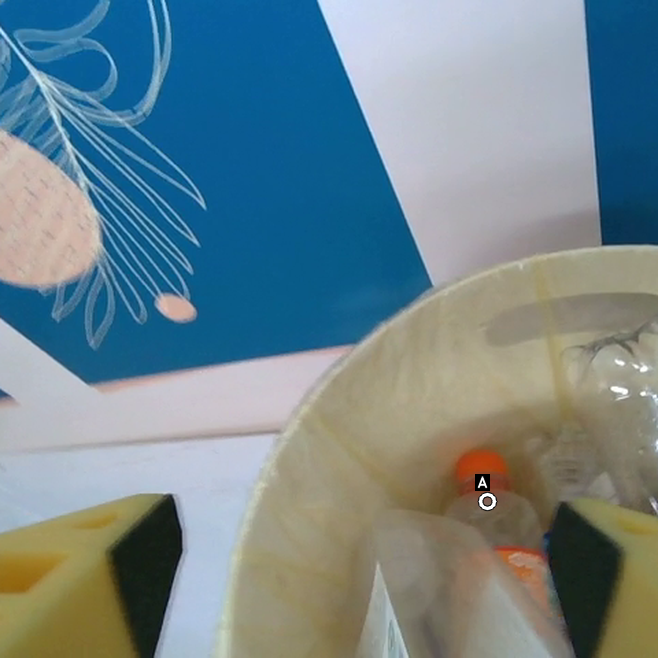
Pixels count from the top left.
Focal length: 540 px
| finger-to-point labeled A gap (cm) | 22 |
